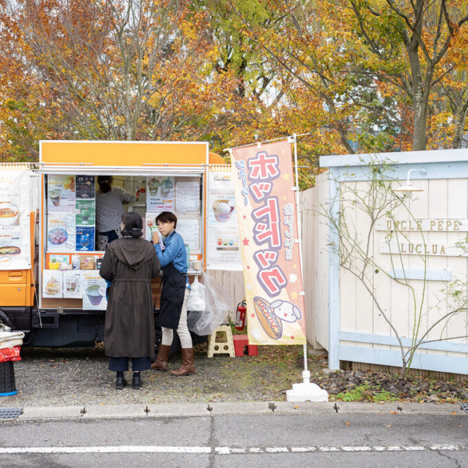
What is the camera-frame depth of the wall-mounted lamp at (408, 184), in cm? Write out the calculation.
Edges: (392, 189), (424, 189)
Real size across the line of sight ≈ 31.7 cm
Apparent size = 424 - 392 = 32 px
Focal length ≈ 650 px
Distance from the camera = focal length × real size / apparent size = 650 × 31.7 / 32 = 643.9 cm
